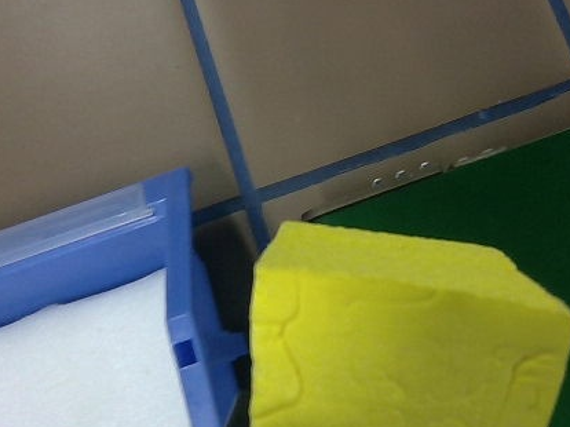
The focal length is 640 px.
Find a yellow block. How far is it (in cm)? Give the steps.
Location: (405, 387)
Opposite edges: (251, 372), (564, 376)
Size in pixels = sqrt((564 - 251)^2 + (376 - 372)^2) = 313 px
True size ≈ 5.6 cm
Distance = focal length * true size / size in pixels = 640 * 5.6 / 313 = 11.5 cm
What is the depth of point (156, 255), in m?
0.374
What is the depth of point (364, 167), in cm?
42.0
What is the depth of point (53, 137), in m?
0.432
